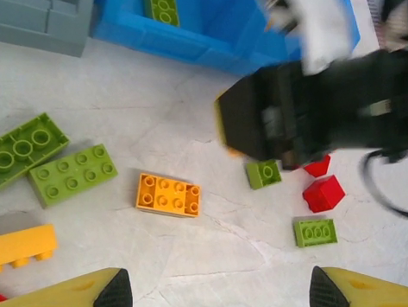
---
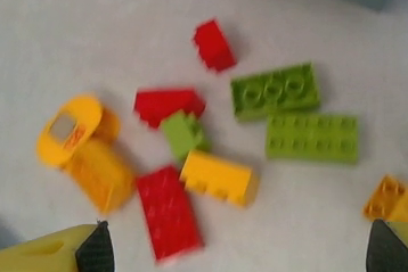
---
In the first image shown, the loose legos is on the left.
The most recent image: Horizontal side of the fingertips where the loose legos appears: right
